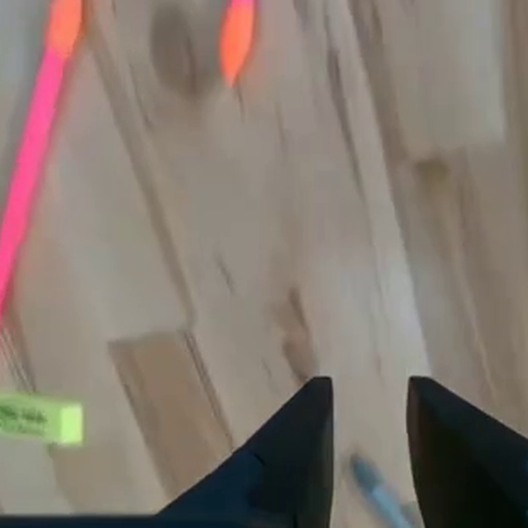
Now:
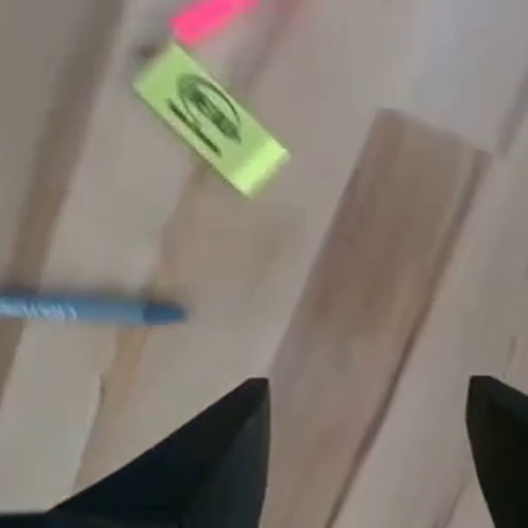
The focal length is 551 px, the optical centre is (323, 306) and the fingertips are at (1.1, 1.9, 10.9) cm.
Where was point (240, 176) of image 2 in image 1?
[64, 435]
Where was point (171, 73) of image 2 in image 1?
out of view
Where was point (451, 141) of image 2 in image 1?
[162, 335]
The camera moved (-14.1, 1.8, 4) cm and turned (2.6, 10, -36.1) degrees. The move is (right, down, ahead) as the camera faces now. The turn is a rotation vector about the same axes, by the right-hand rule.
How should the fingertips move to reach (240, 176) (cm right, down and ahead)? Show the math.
Match in image 1: (64, 435)
Lens distortion: small
Corrected for the turn = (64, 435) rotated by (-2.6, -10, 36.1) degrees = (-100, 245)
Shift in x = -100 - 240 = -340 px
Pixels from centre = -100 - 323 = -423 px
Depth = (focal length · move right - pixels from centre · move ahead) / shift = (551 · (-14.1) - (-423) · 4) / (-340) = (-7769.1 - (-1692)) / (-340) = -6077.1 / (-340) = 17.9 cm
Right of the camera = (x - centre x) · depth / focal length = (240 - 323) · 17.9 / 551 = -2.7 cm
Down from the camera = (y - centre y) · depth / focal length = (176 - 306) · 17.9 / 551 = -4.2 cm
Offset = (right, down, depth) - fingertips = (-2.7, -4.2, 17.9) - (1.1, 1.9, 10.9) = (-3.8, -6.1, 7.0) cm
Between the fingers? no
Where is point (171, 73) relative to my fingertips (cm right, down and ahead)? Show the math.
Match in image 1: out of view, so can't triangulate
Depth by eye ≈ 17.2 cm
Right of the camera = (x - centre x) · depth / focal length = (171 - 323) · 17.2 / 551 = -4.7 cm
Down from the camera = (y - centre y) · depth / focal length = (73 - 306) · 17.2 / 551 = -7.3 cm
Offset = (right, down, depth) - fingertips = (-4.7, -7.3, 17.2) - (1.1, 1.9, 10.9) = (-5.8, -9.2, 6.3) cm
Between the fingers? no
